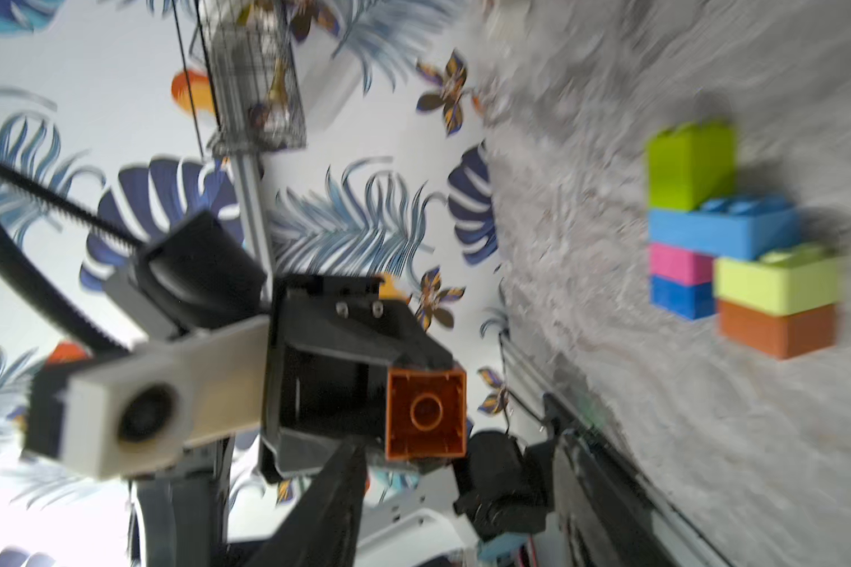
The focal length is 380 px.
Is the orange plastic brick seen at x=427, y=396 displaced by at most 0.67 inches from the gripper's pointing axis? Write 1 for yes and 0 for no. Answer: 0
If the robot picked up the orange plastic brick seen at x=427, y=396, which way would it have to carry it in the image to reach the pink brick seen at x=681, y=266, down or up? Answer: Up
Determine whether the pink brick seen at x=681, y=266 lies to the left or right of the gripper fingers in image coordinates. Answer: Right
Answer farther or closer: relative to the camera, which way must the orange plastic brick seen at x=427, y=396 move to reach the pink brick seen at x=681, y=266? Answer: Farther
With the lime brick seen at x=692, y=151 held fixed, is a leftward move what the gripper needs to line up with it? Write 1 for yes and 0 for no. Answer: 0
